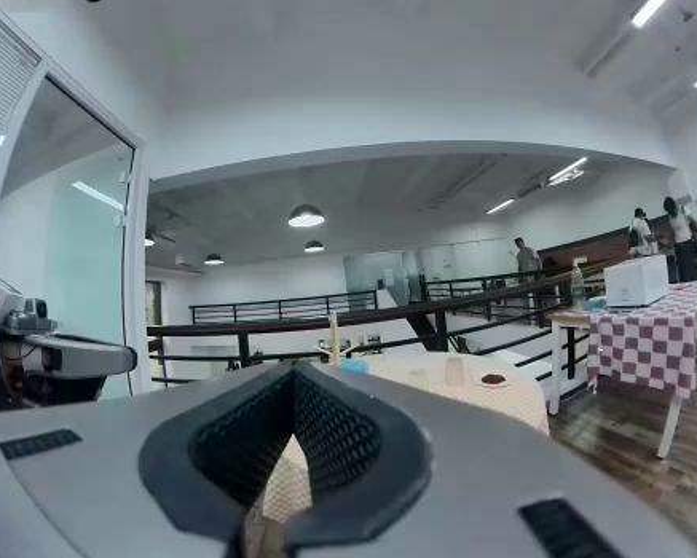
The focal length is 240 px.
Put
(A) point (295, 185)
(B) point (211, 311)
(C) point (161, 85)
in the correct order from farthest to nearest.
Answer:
(B) point (211, 311) > (A) point (295, 185) > (C) point (161, 85)

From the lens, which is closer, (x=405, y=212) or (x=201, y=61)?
(x=201, y=61)

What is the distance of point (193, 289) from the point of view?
6.84 metres

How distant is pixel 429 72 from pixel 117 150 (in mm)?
2740

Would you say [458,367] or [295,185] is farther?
[295,185]

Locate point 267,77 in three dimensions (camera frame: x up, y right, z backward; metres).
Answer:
(1.784, -0.650, -1.605)

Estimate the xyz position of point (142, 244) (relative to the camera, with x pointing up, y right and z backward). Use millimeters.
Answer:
(212, -1460, -1323)

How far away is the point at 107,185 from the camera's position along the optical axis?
3.619ft

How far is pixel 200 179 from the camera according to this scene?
1.59 meters

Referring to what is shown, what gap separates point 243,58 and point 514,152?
108.46 inches

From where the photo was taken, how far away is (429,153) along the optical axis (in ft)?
6.08

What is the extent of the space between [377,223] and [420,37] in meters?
5.54

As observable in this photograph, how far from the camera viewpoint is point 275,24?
1.60 metres

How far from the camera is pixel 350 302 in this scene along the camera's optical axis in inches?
298.77

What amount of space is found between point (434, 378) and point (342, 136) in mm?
1636

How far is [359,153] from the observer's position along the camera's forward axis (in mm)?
1709

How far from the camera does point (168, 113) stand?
4.898ft

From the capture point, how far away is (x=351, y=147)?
63.56 inches

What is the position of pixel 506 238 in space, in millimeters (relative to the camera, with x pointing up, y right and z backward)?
(1089, 4784, -6814)

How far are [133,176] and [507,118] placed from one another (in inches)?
125.82

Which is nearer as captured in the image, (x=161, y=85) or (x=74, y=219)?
(x=74, y=219)

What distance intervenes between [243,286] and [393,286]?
4745 mm

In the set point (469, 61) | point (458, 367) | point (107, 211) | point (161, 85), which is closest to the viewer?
point (458, 367)
